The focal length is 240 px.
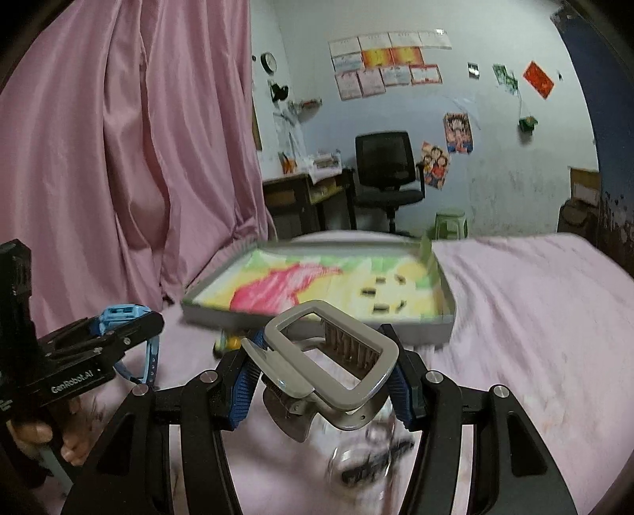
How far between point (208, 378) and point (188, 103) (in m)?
1.02

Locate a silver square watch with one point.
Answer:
(333,357)

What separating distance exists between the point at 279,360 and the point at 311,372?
0.01 meters

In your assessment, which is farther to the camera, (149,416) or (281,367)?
(281,367)

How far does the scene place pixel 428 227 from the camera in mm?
2006

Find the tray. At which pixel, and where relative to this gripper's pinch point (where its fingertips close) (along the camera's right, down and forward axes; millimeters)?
[446,329], offset (125, 26, 83)

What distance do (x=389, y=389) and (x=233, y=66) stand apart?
1.32m

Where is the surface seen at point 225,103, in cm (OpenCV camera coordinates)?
(-40.4, -70.8, 82.8)

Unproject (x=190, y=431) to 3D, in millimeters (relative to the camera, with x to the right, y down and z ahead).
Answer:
(-35, 45, 48)

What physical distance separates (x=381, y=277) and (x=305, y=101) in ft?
6.82

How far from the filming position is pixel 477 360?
188 millimetres

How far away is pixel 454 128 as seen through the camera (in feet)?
5.23

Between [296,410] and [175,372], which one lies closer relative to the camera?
[296,410]

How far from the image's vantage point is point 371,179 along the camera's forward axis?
5.898ft

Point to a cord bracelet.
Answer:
(227, 343)

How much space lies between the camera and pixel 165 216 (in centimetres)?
56.2

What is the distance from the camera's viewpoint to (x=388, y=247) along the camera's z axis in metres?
0.44

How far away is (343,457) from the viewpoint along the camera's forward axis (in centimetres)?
13.2

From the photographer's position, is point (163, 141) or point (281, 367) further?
point (163, 141)

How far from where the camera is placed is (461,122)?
5.063 feet
